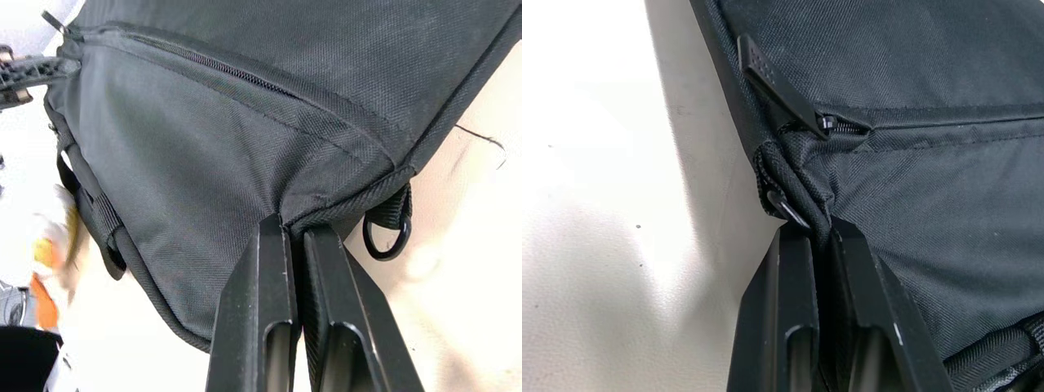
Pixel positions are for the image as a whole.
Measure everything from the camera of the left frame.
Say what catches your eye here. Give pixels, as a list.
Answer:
- metal D-ring (388, 233)

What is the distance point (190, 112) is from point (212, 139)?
0.022m

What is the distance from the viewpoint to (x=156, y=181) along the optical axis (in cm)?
15.3

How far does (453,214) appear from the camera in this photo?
10.5 centimetres

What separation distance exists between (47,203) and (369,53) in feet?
1.006

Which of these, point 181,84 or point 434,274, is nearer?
point 434,274

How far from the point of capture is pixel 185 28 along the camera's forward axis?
0.165 metres

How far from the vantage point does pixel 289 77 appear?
0.107m

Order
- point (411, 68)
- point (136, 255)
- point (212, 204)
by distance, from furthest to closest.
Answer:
point (136, 255)
point (212, 204)
point (411, 68)

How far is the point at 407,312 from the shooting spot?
0.105 metres

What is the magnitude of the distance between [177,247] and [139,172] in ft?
0.180

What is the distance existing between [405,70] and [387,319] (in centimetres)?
6.8

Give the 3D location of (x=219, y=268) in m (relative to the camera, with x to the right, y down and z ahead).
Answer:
(-0.014, 0.026, 0.113)

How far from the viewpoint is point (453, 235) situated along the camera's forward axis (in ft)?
0.341

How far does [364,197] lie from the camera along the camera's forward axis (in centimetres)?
8.3

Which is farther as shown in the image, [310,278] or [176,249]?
[176,249]

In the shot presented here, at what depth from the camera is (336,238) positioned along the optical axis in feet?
0.248

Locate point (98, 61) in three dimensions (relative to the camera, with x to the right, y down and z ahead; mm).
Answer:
(-123, -101, 241)
